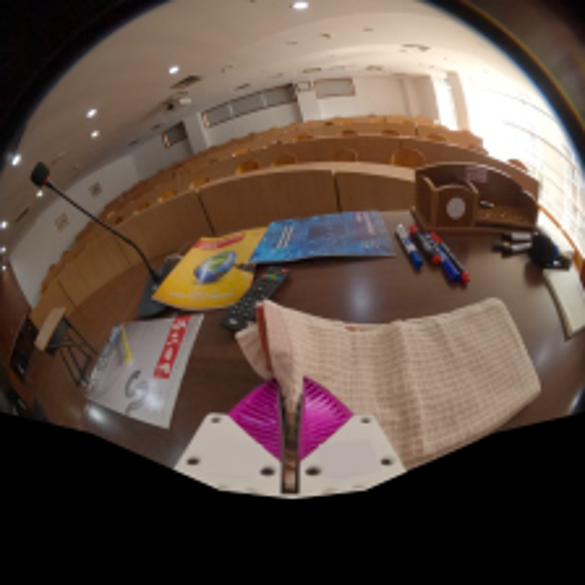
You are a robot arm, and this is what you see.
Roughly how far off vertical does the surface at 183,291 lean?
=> 64°
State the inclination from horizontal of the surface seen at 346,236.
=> 2°
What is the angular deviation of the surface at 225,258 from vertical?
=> 88°
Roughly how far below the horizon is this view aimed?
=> 41°
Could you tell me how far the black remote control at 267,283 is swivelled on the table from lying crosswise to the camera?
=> 62°
